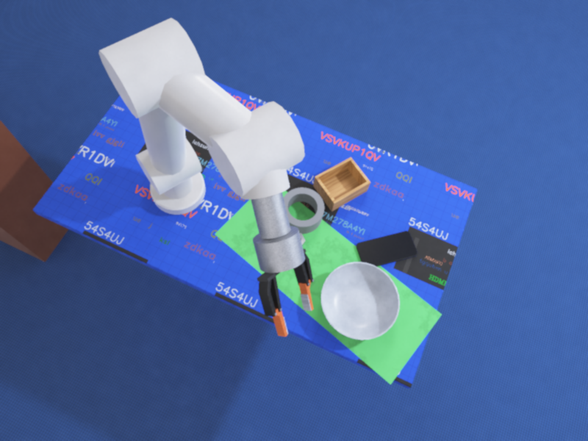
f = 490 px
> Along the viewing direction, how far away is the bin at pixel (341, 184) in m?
1.32 meters.
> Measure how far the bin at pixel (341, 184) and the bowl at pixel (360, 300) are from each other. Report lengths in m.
0.32 meters.
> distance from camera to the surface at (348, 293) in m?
1.20 meters.
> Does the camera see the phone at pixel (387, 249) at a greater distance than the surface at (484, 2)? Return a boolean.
False
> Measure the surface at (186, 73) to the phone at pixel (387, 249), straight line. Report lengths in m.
0.73 meters.
